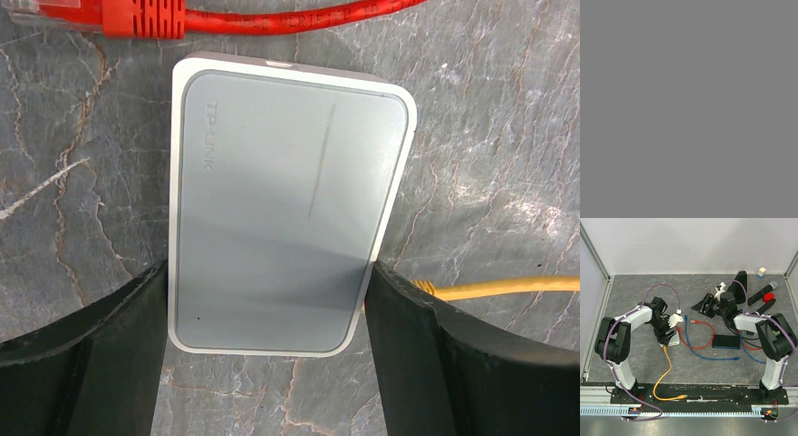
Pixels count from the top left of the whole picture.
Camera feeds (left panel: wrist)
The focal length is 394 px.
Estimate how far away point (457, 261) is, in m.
0.183
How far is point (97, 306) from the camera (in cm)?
9.9
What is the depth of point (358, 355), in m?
0.201
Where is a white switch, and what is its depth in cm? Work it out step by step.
Pixel: (288, 209)
Opposite edges: (170, 201), (392, 209)
Span in pixels = √((392 − 170)² + (209 − 201)²) = 222 px
True span ≈ 6.9 cm
Depth = focal length × true span / span in pixels = 394 × 6.9 / 222 = 12.2 cm
